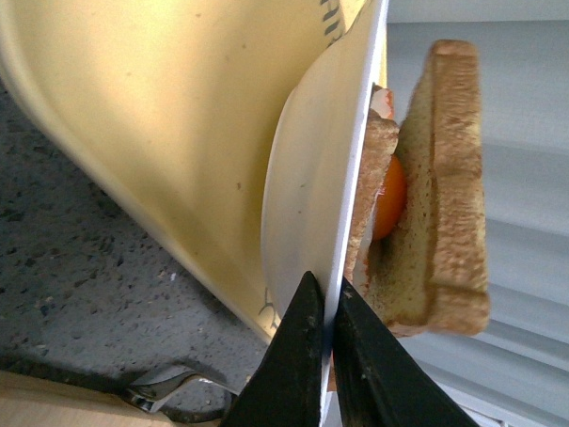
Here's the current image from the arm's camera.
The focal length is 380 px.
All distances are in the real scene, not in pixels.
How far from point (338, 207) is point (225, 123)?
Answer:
7.1 cm
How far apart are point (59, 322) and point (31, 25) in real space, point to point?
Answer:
7.6 cm
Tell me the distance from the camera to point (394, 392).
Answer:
6.1 cm
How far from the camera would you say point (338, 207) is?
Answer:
8.5 cm
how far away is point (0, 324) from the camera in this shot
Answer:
9.1 cm
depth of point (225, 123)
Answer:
13.9 cm
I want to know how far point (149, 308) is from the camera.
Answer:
13.6 cm
